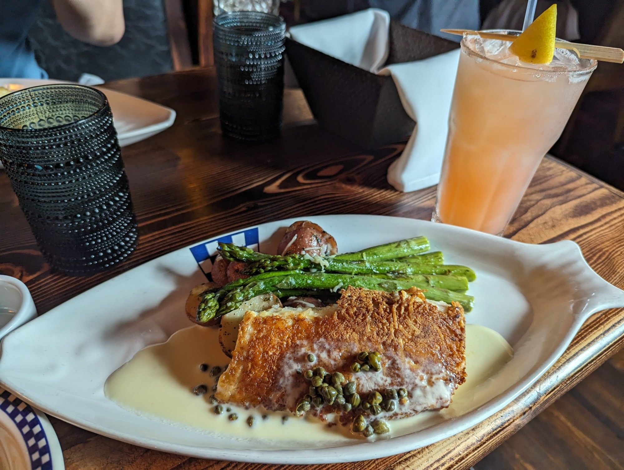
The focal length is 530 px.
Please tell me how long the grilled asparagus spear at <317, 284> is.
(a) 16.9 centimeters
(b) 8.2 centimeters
a

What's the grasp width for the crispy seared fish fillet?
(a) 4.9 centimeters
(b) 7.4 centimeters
b

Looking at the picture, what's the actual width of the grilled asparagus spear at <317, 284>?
1.1 centimeters

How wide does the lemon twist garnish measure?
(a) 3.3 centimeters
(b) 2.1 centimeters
b

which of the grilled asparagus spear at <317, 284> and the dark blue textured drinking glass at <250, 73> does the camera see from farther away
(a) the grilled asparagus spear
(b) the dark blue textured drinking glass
b

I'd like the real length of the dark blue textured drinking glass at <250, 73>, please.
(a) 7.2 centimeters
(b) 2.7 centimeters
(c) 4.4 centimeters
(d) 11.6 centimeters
d

